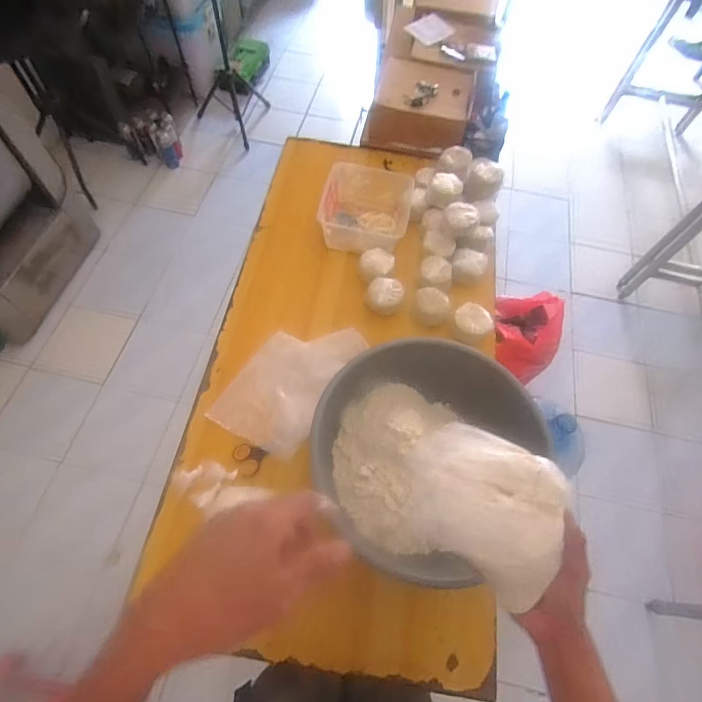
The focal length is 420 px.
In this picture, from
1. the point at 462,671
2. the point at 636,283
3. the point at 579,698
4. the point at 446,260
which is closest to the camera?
the point at 579,698

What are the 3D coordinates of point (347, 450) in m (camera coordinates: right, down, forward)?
(-0.006, 0.178, 0.747)

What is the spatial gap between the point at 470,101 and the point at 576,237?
1143 mm

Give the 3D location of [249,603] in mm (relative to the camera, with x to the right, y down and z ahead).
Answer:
(-65, 161, 266)

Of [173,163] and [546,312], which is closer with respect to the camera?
[546,312]

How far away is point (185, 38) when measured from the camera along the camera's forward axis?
2.244 m

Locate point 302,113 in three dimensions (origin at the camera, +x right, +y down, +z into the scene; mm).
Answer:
(-284, -1403, 2464)

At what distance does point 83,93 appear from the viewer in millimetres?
2047

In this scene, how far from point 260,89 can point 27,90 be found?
1195 millimetres

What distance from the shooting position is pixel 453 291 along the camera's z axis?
995 millimetres

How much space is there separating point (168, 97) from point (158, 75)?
0.379 feet

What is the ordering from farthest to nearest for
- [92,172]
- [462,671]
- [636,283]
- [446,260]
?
[92,172] → [636,283] → [446,260] → [462,671]

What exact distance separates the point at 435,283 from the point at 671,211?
175.3 centimetres

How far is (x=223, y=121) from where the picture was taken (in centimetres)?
238.3

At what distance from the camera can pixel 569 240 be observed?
2.019 m

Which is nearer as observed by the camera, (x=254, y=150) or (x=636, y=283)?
(x=636, y=283)

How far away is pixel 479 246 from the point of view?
3.239ft

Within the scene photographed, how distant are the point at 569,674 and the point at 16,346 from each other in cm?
203.1

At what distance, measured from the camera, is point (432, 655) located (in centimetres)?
65.6

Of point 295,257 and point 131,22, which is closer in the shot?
point 295,257

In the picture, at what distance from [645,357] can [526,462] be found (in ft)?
5.704

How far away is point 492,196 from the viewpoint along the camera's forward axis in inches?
41.07

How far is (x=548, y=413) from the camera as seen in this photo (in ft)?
4.424
